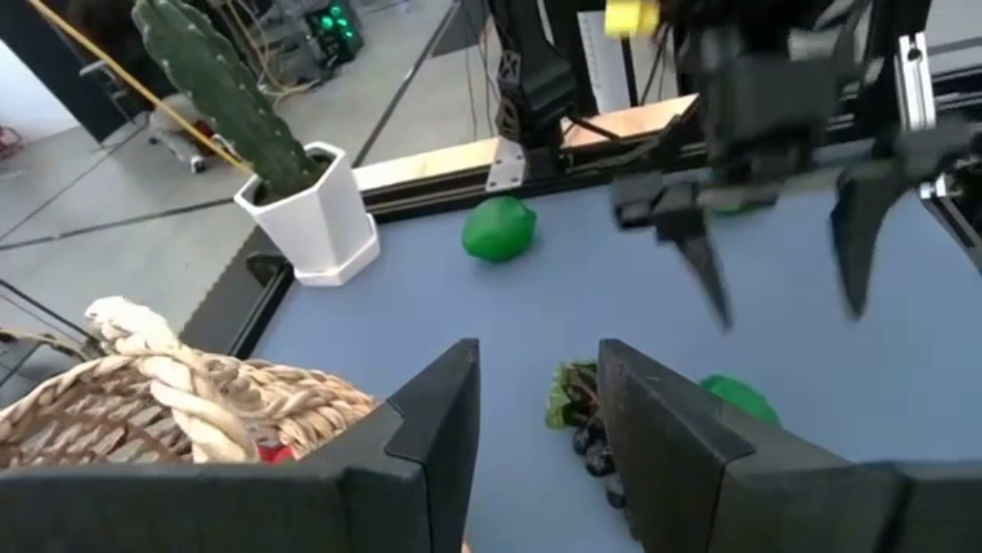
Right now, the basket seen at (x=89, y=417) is 0.313 m from the gripper tips.
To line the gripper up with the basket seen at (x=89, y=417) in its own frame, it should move 0.250 m to the left and 0.119 m down.
